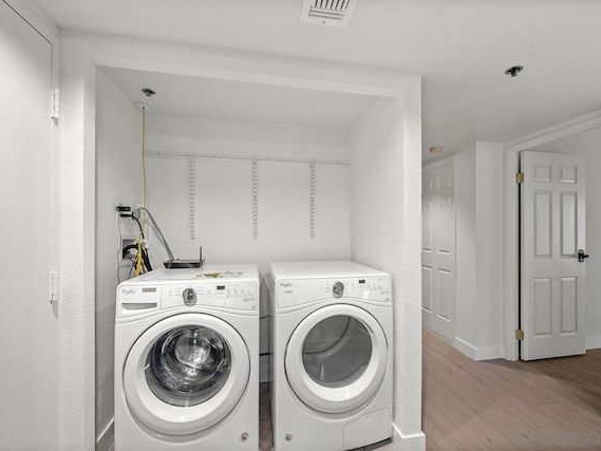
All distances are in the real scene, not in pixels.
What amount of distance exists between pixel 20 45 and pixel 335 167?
78.7 inches

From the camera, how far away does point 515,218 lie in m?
2.78

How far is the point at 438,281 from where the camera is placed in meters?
3.39

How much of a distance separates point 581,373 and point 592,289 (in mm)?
996

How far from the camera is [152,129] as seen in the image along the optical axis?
2336 millimetres

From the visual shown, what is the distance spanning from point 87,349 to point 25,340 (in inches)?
10.4

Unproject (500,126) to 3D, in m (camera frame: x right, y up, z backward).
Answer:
(1.68, 0.83, -2.42)

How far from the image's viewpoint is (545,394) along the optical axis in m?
2.21

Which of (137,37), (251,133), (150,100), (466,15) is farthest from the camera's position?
(251,133)

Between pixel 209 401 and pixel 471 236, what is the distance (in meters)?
2.66

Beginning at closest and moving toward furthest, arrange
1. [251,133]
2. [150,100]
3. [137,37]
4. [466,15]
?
[466,15]
[137,37]
[150,100]
[251,133]

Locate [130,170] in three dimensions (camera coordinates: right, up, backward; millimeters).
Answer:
(-1170, 379, -2065)

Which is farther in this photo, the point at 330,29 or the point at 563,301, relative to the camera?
the point at 563,301

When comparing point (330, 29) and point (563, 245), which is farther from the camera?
point (563, 245)

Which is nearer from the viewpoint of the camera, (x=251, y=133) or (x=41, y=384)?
(x=41, y=384)

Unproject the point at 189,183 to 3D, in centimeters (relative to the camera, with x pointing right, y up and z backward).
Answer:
(-88, 34, -238)

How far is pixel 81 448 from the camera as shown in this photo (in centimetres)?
141

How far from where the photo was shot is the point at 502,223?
2.86 metres

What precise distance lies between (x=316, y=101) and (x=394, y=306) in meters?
1.45

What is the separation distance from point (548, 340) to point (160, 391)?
3.37 metres

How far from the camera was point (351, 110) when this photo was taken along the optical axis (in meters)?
2.17

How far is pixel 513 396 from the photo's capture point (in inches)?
86.1

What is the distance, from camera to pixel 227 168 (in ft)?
7.97
